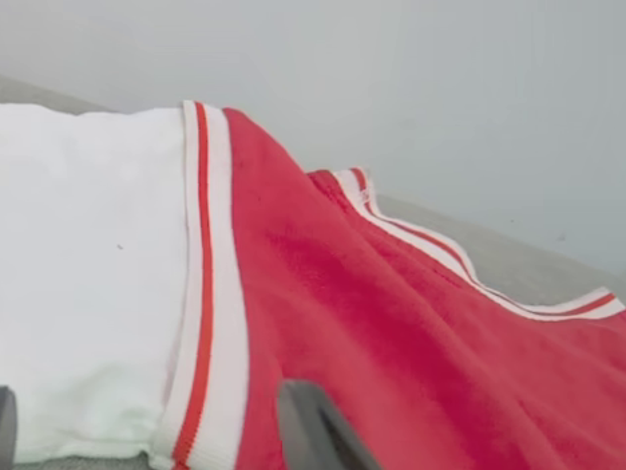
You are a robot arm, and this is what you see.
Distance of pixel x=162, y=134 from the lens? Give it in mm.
About 246 mm
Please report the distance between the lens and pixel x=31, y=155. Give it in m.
About 0.21 m
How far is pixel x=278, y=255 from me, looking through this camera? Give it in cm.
About 22 cm
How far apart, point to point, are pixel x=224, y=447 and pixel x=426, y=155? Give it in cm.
About 47 cm
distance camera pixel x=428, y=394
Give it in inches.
About 8 in
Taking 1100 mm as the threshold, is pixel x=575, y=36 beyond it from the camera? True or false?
False
